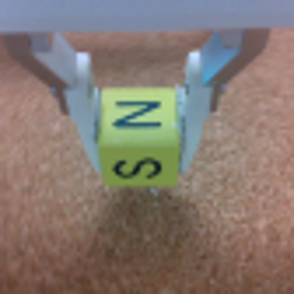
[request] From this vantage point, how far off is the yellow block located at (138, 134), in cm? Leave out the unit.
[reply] 16.5
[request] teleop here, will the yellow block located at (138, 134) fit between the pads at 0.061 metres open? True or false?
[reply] true
